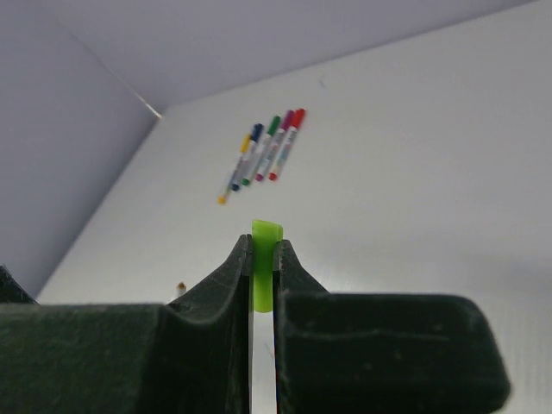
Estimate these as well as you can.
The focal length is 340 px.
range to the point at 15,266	66.2 cm
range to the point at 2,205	64.7 cm
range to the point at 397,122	43.4 cm
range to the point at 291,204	44.3 cm
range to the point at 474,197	32.2 cm
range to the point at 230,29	62.2 cm
